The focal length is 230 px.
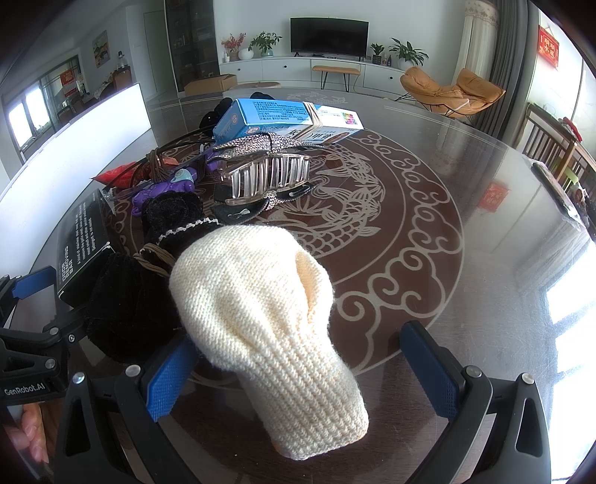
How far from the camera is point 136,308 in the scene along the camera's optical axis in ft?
0.290

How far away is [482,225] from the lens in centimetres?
16.2

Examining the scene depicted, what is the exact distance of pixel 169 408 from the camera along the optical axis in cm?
6.1

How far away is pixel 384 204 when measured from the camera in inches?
6.75

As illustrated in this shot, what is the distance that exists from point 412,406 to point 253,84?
2875 mm

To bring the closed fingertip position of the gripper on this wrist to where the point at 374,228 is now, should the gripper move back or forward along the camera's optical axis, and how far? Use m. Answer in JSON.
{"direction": "forward", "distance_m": 0.026}

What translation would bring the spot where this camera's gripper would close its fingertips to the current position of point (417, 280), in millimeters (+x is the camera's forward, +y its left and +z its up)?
(2, -71, 21)

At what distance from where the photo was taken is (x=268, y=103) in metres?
0.135

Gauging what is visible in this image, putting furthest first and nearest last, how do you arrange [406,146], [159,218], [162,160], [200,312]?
[406,146] > [162,160] > [159,218] > [200,312]

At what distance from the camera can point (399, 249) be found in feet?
0.476

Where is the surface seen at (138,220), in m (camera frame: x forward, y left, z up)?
(0.166, 0.146, 0.032)

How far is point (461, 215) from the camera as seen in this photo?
6.59 inches

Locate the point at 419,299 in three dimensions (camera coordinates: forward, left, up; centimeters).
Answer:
(12.3, -7.1, -2.6)

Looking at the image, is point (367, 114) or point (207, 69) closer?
point (367, 114)

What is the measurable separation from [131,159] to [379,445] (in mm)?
405

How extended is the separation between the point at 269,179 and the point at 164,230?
2.99 inches

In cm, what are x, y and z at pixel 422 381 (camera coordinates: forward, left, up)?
(7.9, -5.2, -5.4)

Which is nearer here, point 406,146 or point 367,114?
point 406,146

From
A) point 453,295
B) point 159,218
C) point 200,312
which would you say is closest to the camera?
point 200,312

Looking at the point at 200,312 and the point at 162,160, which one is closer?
the point at 200,312

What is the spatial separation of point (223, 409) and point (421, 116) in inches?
19.26

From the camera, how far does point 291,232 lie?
15.4 cm

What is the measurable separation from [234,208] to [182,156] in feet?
0.482

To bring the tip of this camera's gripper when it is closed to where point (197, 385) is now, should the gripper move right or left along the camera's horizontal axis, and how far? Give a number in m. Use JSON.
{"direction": "left", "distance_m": 0.054}

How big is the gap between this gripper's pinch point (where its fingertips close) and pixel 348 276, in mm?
36

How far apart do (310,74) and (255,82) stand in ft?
2.194

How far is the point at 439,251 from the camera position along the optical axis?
144 mm
